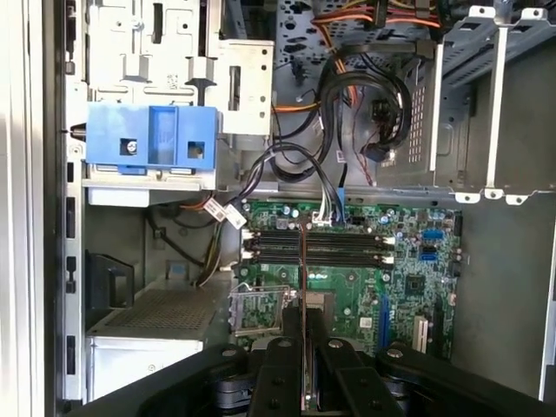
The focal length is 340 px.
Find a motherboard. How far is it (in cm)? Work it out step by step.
Position in the image: (383, 269)
Opposite edges: (237, 272), (456, 283)
Apparent size = √((456 − 237)² + (283 − 272)²) = 219 px
Actual size ≈ 24.5 cm
Distance = focal length × actual size / apparent size = 340 × 24.5 / 219 = 38.0 cm
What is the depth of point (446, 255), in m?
0.379
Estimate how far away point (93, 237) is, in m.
0.245
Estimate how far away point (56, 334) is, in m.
0.226
